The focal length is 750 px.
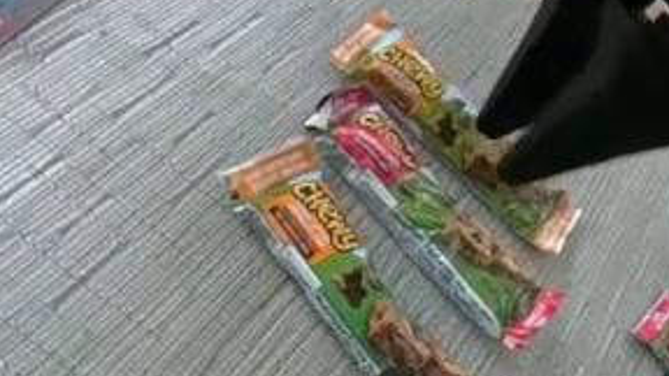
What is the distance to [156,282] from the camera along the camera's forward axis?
0.279m

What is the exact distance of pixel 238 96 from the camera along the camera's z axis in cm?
33.2

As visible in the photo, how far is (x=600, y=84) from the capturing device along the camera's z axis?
225 mm

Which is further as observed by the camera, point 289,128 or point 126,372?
point 289,128

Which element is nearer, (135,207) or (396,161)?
(135,207)

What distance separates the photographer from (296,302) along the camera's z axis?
0.961 feet

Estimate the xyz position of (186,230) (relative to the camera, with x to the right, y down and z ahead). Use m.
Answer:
(-0.053, 0.017, 0.293)

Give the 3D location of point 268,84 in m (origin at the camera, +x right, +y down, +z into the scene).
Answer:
(-0.026, -0.043, 0.341)

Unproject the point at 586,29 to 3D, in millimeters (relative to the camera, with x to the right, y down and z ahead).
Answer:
(90, -57, 266)

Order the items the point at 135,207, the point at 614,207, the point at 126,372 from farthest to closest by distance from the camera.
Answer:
the point at 614,207
the point at 135,207
the point at 126,372

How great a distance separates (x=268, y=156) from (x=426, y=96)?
0.275ft

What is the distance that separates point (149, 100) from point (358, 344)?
0.411 feet

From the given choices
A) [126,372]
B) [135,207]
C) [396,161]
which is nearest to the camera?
[126,372]

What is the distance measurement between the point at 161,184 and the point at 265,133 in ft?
0.166

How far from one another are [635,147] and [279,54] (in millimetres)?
171

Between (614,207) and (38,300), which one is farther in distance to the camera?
(614,207)

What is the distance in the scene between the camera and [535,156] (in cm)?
25.1

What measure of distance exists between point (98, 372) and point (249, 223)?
78mm

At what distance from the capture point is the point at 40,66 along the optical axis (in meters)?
0.306

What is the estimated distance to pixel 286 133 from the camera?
332mm

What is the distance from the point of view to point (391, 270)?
0.315 meters

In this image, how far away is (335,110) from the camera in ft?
1.123
